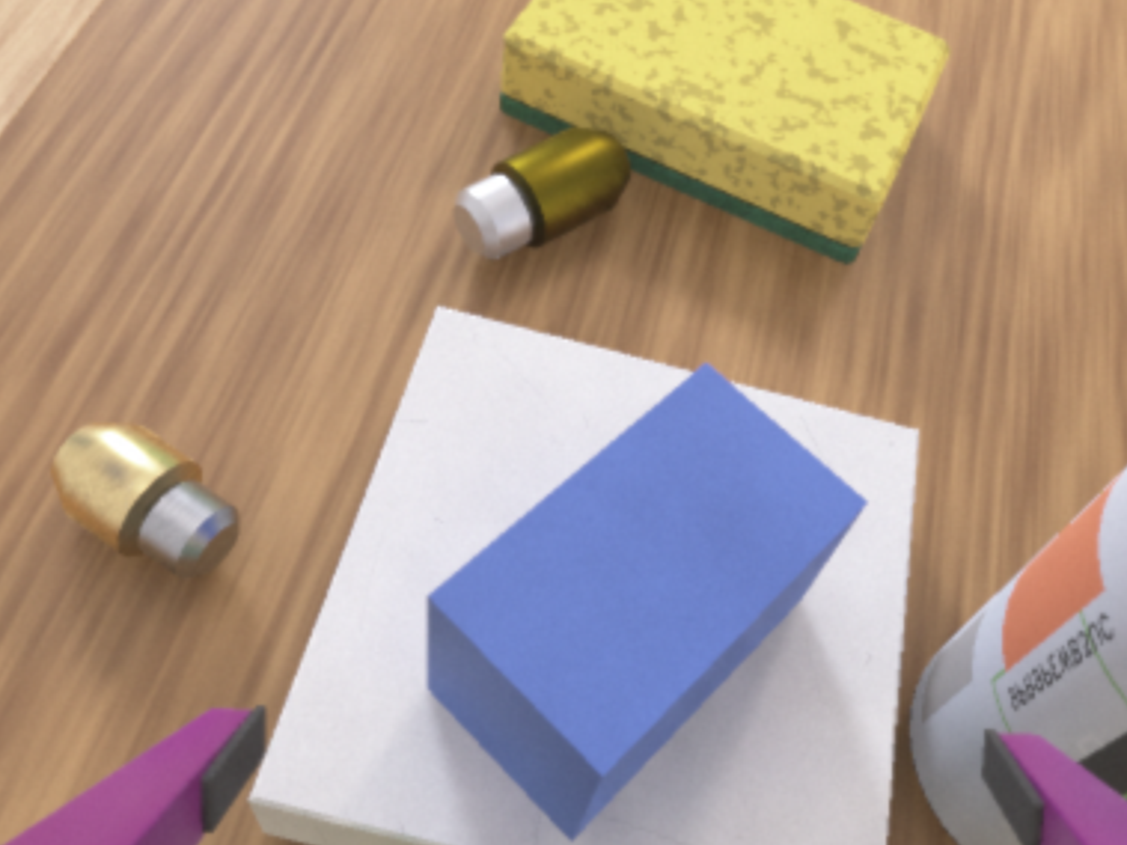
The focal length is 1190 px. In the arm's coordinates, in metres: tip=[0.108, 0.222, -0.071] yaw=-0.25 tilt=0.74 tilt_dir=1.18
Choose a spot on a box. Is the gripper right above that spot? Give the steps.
Box: at (721, 789)
Spot straight below the gripper: (615, 761)
Offset right in the image ~ 0.023 m
Offset up in the image ~ 0.008 m (measured in the arm's xy plane; from this camera angle, the point appears below the landing spot)
Image right, in the arm's axes = (cos(yaw), sin(yaw)) = (cos(-0.25), sin(-0.25)) = (0.969, -0.247)
Image up, in the arm's axes = (-sin(yaw), cos(yaw)) = (0.247, 0.969)
Move = offset right * image right + offset up * image up = 0.023 * (0.969, -0.247) + 0.008 * (0.247, 0.969) = (0.024, 0.002) m
New position = tip + move = (0.108, 0.222) + (0.024, 0.002) = (0.132, 0.224) m
Distance to move = sqrt(0.024**2 + 0.002**2) = 0.024 m
Lined up (within 0.02 m)? 0.024 >= 0.02, so no
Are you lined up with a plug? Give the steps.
Plug: at (144, 498)
Spot straight below the gripper: (615, 761)
Offset right in the image ~ -0.084 m
Offset up in the image ~ 0.055 m
Image right, in the arm's axes = (cos(yaw), sin(yaw)) = (cos(-0.25), sin(-0.25)) = (0.969, -0.247)
Image up, in the arm's axes = (-sin(yaw), cos(yaw)) = (0.247, 0.969)
Move = offset right * image right + offset up * image up = -0.084 * (0.969, -0.247) + 0.055 * (0.247, 0.969) = (-0.068, 0.074) m
New position = tip + move = (0.108, 0.222) + (-0.068, 0.074) = (0.040, 0.296) m
Distance to move = sqrt((-0.068)**2 + 0.074**2) = 0.100 m
Lined up (within 0.02 m)? 0.100 >= 0.02, so no
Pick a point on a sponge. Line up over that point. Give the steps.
Sponge: at (724, 78)
Spot straight below the gripper: (615, 761)
Offset right in the image ~ 0.025 m
Offset up in the image ~ 0.179 m
Image right, in the arm's axes = (cos(yaw), sin(yaw)) = (cos(-0.25), sin(-0.25)) = (0.969, -0.247)
Image up, in the arm's axes = (-sin(yaw), cos(yaw)) = (0.247, 0.969)
Move = offset right * image right + offset up * image up = 0.025 * (0.969, -0.247) + 0.179 * (0.247, 0.969) = (0.068, 0.167) m
New position = tip + move = (0.108, 0.222) + (0.068, 0.167) = (0.176, 0.389) m
Distance to move = sqrt(0.068**2 + 0.167**2) = 0.180 m
Lined up before moving (within 0.02 m)? 0.180 >= 0.02, so no
